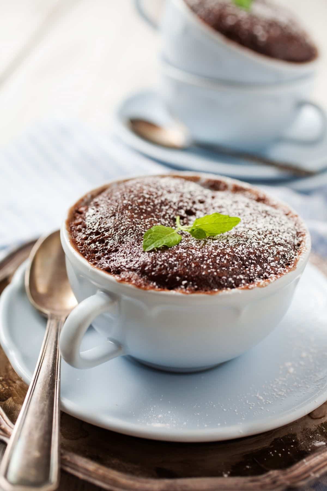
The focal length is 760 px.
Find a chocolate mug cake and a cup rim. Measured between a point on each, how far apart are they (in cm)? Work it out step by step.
Chocolate mug cake: at (192, 257), depth: about 28.7 cm
Cup rim: at (174, 293), depth: about 27.0 cm
Difference across the image: about 1.4 cm
Depth difference = 28.7 - 27.0 = 1.7 cm
Straight-line distance = sqrt(difference across the image^2 + depth difference^2) = sqrt(1.4^2 + 1.7^2) = 2.2 cm
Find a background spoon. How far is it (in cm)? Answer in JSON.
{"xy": [185, 141], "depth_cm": 55.4}
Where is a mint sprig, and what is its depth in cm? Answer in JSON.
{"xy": [194, 230], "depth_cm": 30.0}
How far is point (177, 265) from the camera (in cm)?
28.3
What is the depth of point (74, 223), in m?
0.316
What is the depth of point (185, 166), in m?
0.514
